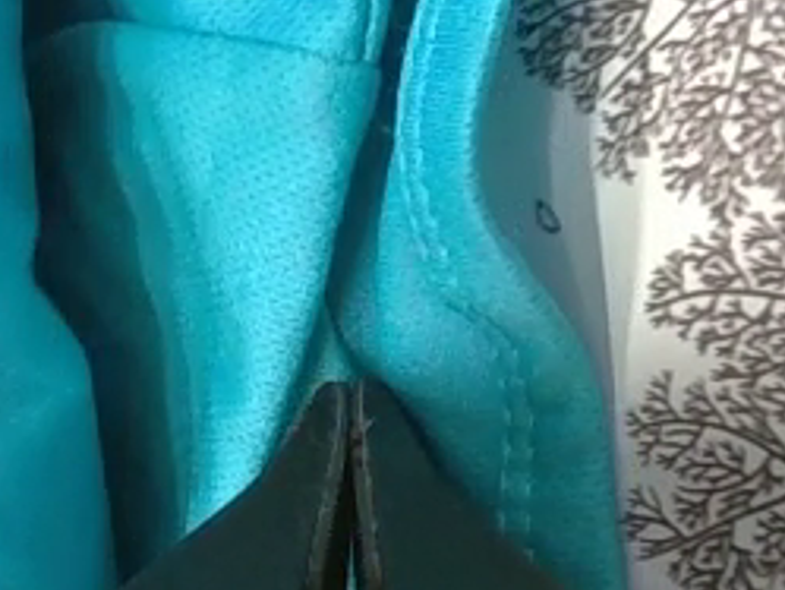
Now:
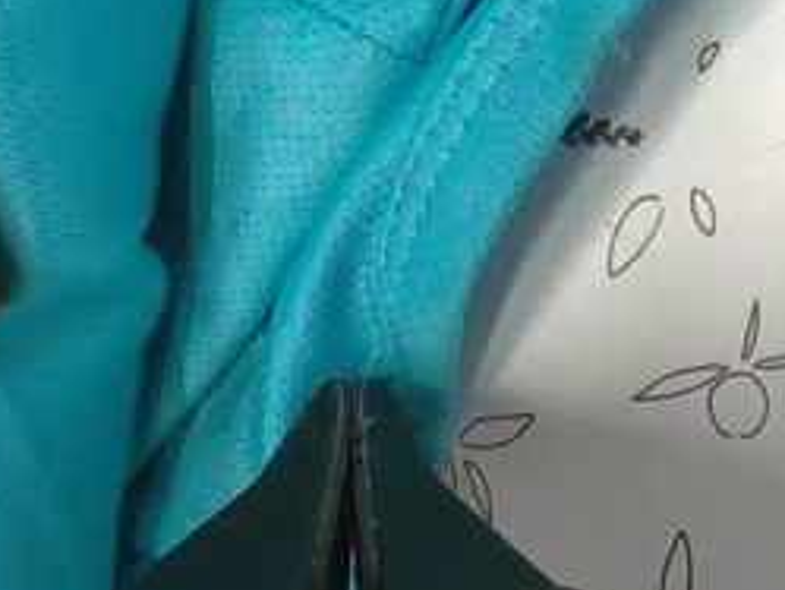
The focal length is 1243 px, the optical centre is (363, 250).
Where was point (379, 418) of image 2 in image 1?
on the gripper
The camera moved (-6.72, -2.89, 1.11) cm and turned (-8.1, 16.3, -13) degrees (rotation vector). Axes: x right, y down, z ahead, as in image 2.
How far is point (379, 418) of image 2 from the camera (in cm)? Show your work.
In image 1: it moves with the camera, so can't triangulate
Depth by eye ~ 12.9 cm
